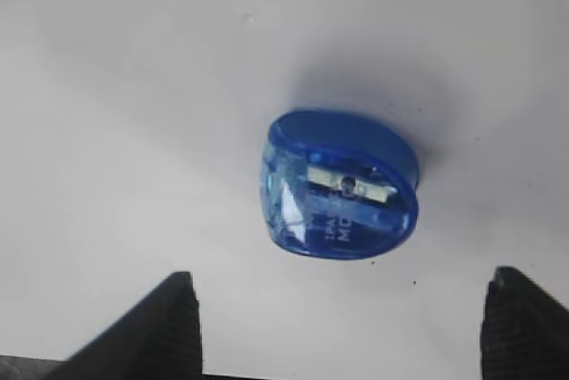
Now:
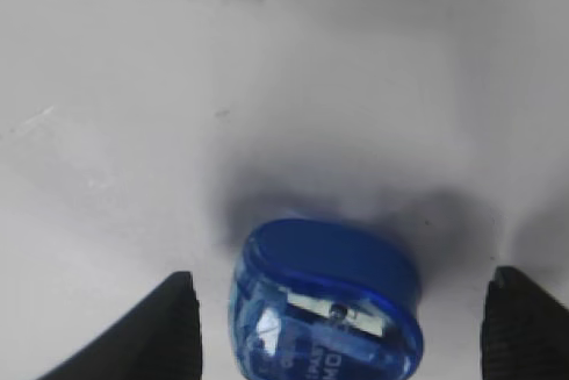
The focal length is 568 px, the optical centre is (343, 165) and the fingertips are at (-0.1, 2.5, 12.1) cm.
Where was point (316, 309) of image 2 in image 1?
[330, 183]
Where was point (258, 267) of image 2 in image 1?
[282, 145]
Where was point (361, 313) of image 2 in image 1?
[367, 183]
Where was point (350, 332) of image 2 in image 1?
[358, 201]
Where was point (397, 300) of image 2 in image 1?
[398, 171]
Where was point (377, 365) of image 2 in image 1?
[382, 227]
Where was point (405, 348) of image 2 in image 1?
[404, 208]
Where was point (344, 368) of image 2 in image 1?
[354, 229]
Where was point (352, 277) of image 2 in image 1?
[360, 149]
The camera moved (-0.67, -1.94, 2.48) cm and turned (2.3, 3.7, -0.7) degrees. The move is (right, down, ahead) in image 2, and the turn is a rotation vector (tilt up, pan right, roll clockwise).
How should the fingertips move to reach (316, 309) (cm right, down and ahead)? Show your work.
Same point in image 1: (330, 183)
Lens distortion: small
Corrected for the turn = (330, 183) rotated by (-2.3, -3.7, 0.7) degrees = (293, 206)
Parallax in y = 206 − 309 = -103 px
Pixels from centre = 206 − 165 = 41 px
Depth = (focal length × move down − pixels from centre × move ahead) ÷ parallax = (568 × (-1.94) − 41 × 2.48) ÷ (-103) = (-1101.92 − 101.68) ÷ (-103) = -1203.6 ÷ (-103) = 11.7 cm
Right of the camera = (x − centre x) × depth ÷ focal length = (316 − 343) × 11.7 ÷ 568 = -0.6 cm
Down from the camera = (y − centre y) × depth ÷ focal length = (309 − 165) × 11.7 ÷ 568 = 3.0 cm
From the fingertips = (right, down, depth) − fingertips = (-0.6, 3.0, 11.7) − (-0.1, 2.5, 12.1) = (-0.5, 0.5, -0.4) cm
Between the fingers? yes
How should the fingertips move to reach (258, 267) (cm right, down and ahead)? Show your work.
Same point in image 1: (282, 145)
Lens distortion: small
Corrected for the turn = (282, 145) rotated by (-2.3, -3.7, 0.7) degrees = (245, 167)
Parallax in y = 167 − 267 = -100 px
Pixels from centre = 167 − 165 = 2 px
Depth = (focal length × move down − pixels from centre × move ahead) ÷ parallax = (568 × (-1.94) − 2 × 2.48) ÷ (-100) = (-1101.92 − 4.96) ÷ (-100) = -1106.88 ÷ (-100) = 11.1 cm
Right of the camera = (x − centre x) × depth ÷ focal length = (258 − 343) × 11.1 ÷ 568 = -1.7 cm
Down from the camera = (y − centre y) × depth ÷ focal length = (267 − 165) × 11.1 ÷ 568 = 2.0 cm
From the fingertips = (right, down, depth) − fingertips = (-1.7, 2.0, 11.1) − (-0.1, 2.5, 12.1) = (-1.6, -0.5, -1.0) cm
Between the fingers? yes
